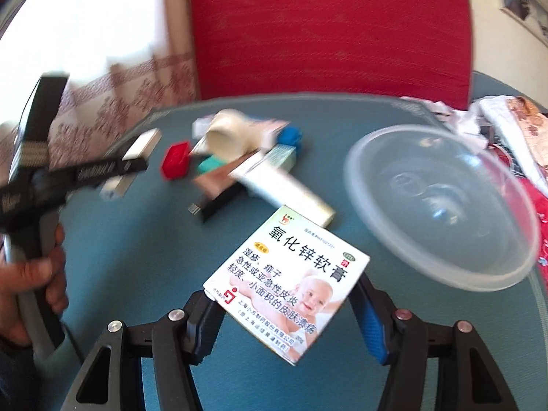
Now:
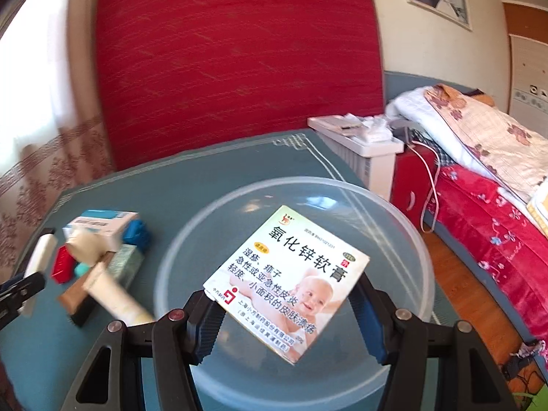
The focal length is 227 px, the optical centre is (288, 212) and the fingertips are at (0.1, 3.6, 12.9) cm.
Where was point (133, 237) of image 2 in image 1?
[292, 139]
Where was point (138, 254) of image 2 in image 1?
[293, 158]
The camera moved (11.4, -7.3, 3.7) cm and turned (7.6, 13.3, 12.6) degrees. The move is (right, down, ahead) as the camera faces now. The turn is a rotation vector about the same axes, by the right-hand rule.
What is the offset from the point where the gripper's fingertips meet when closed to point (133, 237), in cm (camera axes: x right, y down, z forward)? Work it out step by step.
In image 1: (292, 139)
Lens distortion: too large to triangulate
Depth by eye ≈ 22.0 cm
Right of the camera ≈ -18.3 cm
Down from the camera ≈ 2.9 cm
From the fingertips = (right, down, depth) - fingertips = (-18.3, 2.9, 22.0) - (0.1, 3.6, 12.9) = (-18.4, -0.7, 9.1) cm
Would closing now pinch that exact spot? no
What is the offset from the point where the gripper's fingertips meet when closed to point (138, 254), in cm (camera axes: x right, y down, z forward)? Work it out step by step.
In image 1: (293, 158)
Lens distortion: too large to triangulate
Depth by eye ≈ 22.1 cm
Right of the camera ≈ -17.7 cm
Down from the camera ≈ 4.9 cm
From the fingertips = (right, down, depth) - fingertips = (-17.7, 4.9, 22.1) - (0.1, 3.6, 12.9) = (-17.8, 1.3, 9.2) cm
Would closing now pinch that exact spot? no
